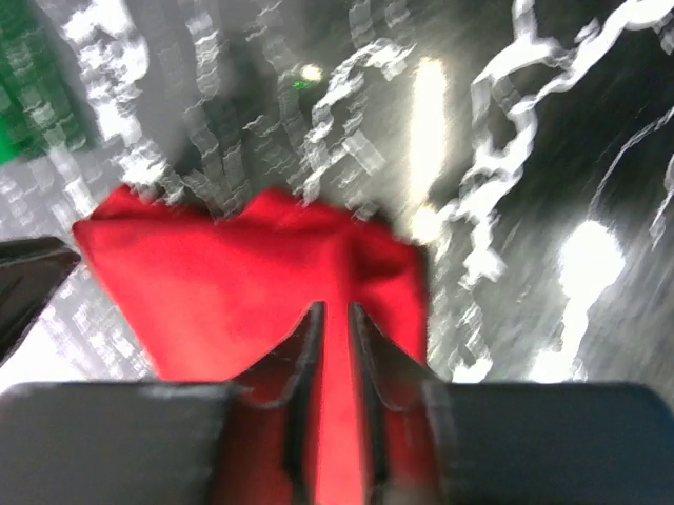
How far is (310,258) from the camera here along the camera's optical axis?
18.8cm

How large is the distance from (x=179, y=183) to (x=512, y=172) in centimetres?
18.4

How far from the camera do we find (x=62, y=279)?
0.950ft

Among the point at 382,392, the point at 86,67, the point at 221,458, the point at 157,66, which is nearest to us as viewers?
the point at 221,458

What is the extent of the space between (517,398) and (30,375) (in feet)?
3.20

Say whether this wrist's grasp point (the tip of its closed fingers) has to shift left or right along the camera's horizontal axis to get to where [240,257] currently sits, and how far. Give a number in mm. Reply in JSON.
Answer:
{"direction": "left", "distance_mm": 50}

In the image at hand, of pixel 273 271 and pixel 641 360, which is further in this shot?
pixel 273 271

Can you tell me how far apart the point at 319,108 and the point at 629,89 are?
10.0 centimetres

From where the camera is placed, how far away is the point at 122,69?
0.21 m

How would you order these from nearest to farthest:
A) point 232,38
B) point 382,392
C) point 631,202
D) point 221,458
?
point 221,458 → point 382,392 → point 631,202 → point 232,38

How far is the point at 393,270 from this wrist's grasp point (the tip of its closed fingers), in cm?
3.9

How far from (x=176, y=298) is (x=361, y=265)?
0.15 metres

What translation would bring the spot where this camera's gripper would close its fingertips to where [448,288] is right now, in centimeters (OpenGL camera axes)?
(4.6, 0.6, -2.2)

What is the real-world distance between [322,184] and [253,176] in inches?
1.65

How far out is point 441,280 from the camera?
171 mm

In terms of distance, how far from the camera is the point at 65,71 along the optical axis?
0.24 m

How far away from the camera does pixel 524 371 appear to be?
0.17 meters

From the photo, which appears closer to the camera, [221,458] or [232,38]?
[221,458]

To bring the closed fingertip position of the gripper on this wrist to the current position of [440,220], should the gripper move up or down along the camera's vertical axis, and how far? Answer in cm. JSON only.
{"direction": "up", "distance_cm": 3.3}

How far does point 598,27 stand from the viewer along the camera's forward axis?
0.10 m

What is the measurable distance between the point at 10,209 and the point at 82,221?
24.0 centimetres

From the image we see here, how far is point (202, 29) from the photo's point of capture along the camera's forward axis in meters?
0.17

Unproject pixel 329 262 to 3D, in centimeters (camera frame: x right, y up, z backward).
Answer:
(-0.5, -0.2, -18.1)

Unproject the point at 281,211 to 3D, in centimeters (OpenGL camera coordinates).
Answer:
(-2.9, 2.2, -19.8)

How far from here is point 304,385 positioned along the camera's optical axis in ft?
0.26

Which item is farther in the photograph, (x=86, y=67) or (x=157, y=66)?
(x=86, y=67)

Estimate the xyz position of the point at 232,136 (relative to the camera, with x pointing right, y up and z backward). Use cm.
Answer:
(-5.1, 5.7, -19.4)
